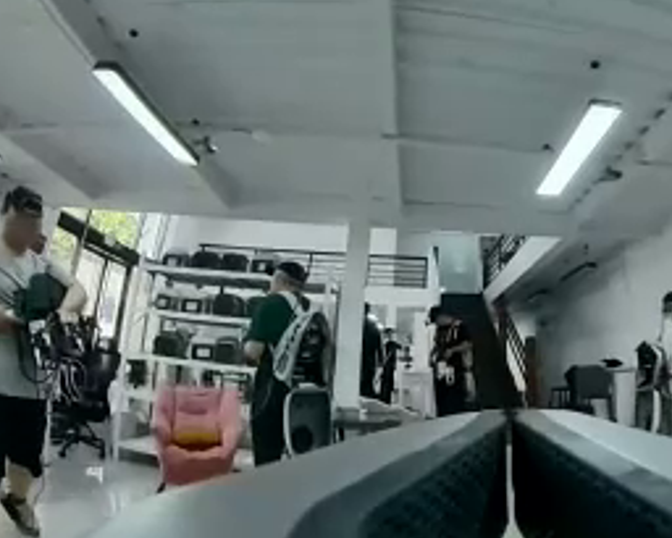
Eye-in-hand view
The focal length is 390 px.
point column 607, row 405 distance from viewpoint - 4.0 m.
point column 418, row 140 distance to camera - 2.8 m.
depth reading for point column 269, row 45 - 2.3 m.
